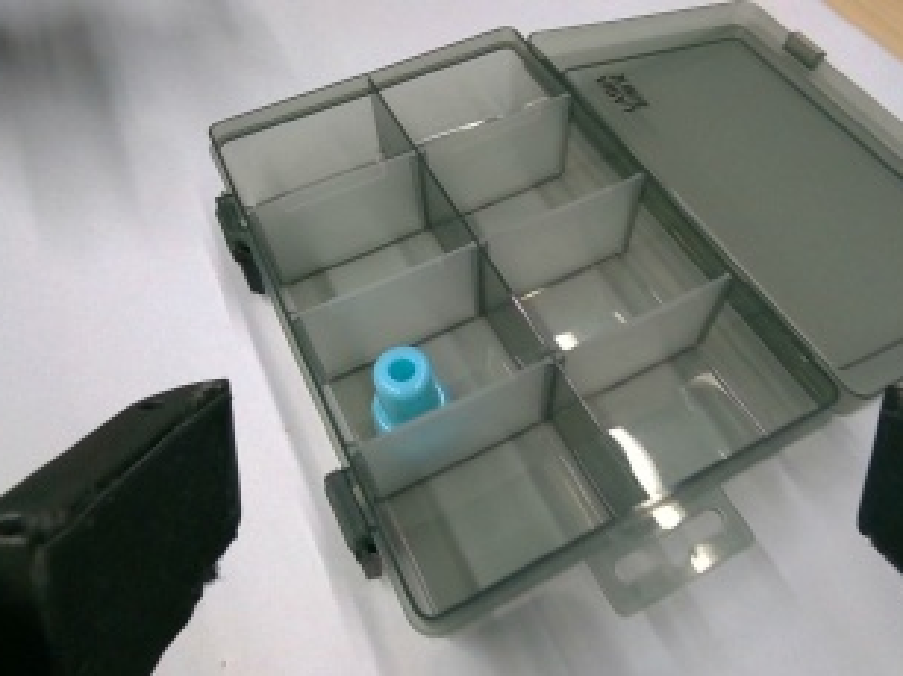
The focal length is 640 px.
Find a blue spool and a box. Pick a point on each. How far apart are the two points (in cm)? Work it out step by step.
Blue spool: pixel (410, 392), depth: about 18.3 cm
Box: pixel (616, 210), depth: about 22.7 cm
Gap across the image: about 9.2 cm
Depth gap = 22.7 - 18.3 = 4.4 cm
Distance = sqrt(gap across the image^2 + depth gap^2) = sqrt(9.2^2 + 4.4^2) = 10.2 cm
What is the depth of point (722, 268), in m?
0.20
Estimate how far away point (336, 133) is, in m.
0.26
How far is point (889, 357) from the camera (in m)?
0.21
